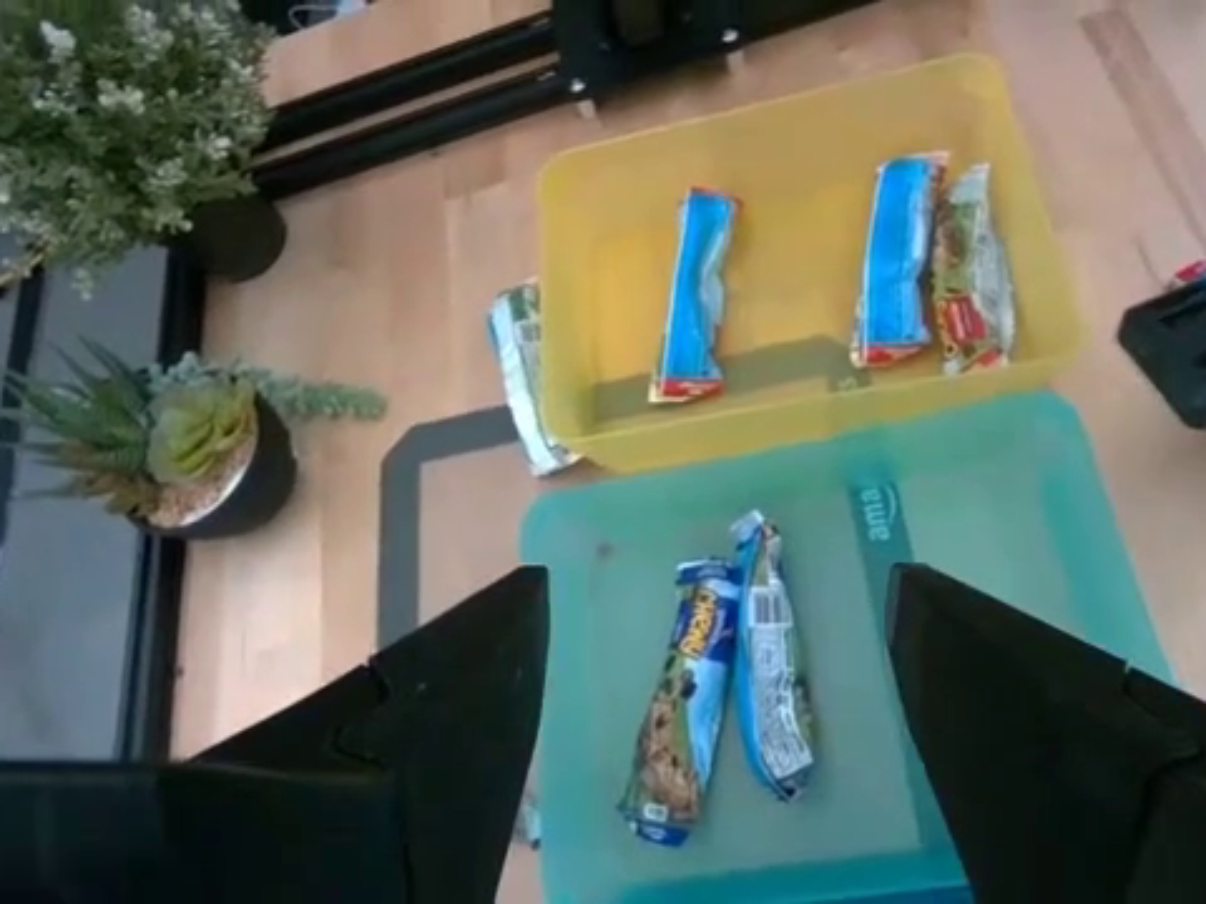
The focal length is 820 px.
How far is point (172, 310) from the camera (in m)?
0.582
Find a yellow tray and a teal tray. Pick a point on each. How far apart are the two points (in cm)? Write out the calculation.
Yellow tray: at (591, 252), depth ≈ 50.8 cm
Teal tray: at (1021, 526), depth ≈ 39.6 cm
Gap in the image plane ≈ 27.1 cm
Depth gap = 50.8 − 39.6 = 11.2 cm
Distance = √(gap in the image plane² + depth gap²) = √(27.1² + 11.2²) = 29.3 cm
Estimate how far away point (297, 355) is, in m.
0.561
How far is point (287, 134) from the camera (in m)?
0.629
